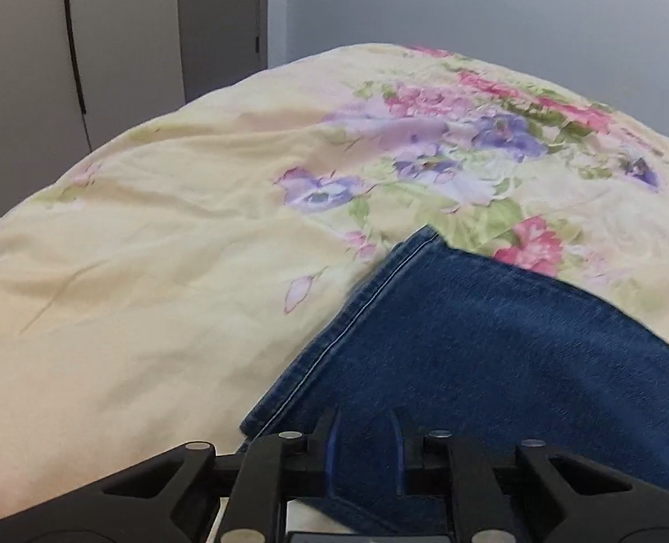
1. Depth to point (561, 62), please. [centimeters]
143.3
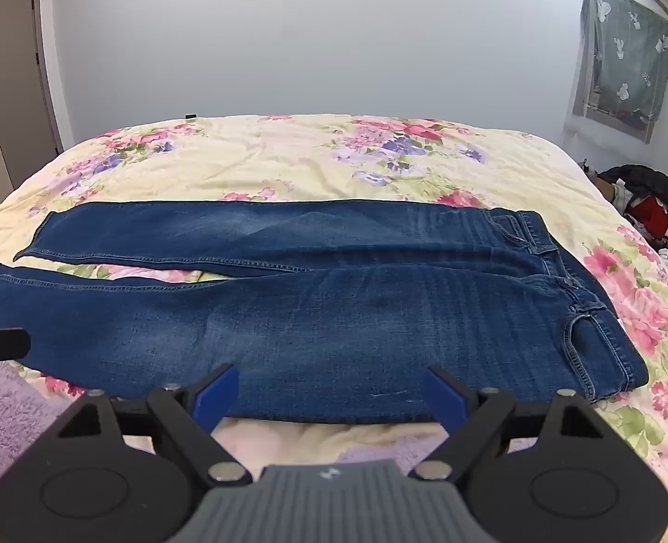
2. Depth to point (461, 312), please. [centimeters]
38.2
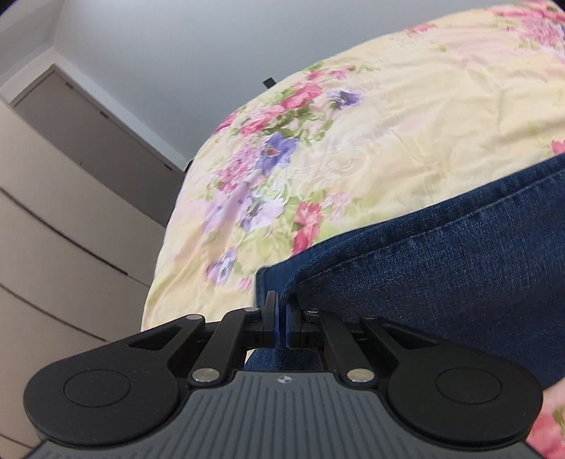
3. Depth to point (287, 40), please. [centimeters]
139.1
